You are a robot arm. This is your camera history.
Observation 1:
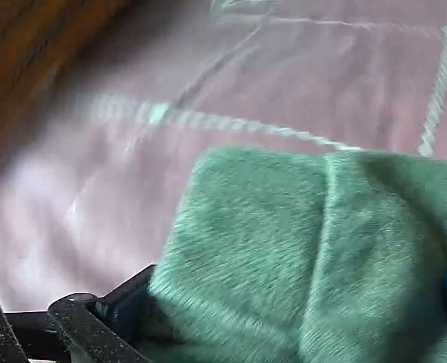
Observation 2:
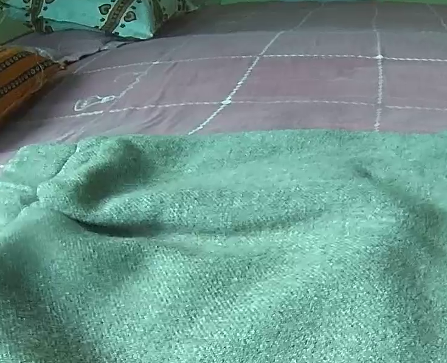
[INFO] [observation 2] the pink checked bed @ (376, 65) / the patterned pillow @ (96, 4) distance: 61.2 cm
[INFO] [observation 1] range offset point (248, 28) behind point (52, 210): 10.8 cm
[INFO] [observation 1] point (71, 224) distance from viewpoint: 21.8 cm
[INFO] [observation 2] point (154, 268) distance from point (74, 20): 82.8 cm
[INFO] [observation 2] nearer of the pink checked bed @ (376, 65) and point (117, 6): the pink checked bed @ (376, 65)
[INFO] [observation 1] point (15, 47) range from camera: 29.1 cm
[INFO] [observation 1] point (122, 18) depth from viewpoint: 39.9 cm
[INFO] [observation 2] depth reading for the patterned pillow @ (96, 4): 88.3 cm
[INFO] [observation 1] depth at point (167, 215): 20.8 cm
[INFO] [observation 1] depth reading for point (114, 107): 28.6 cm
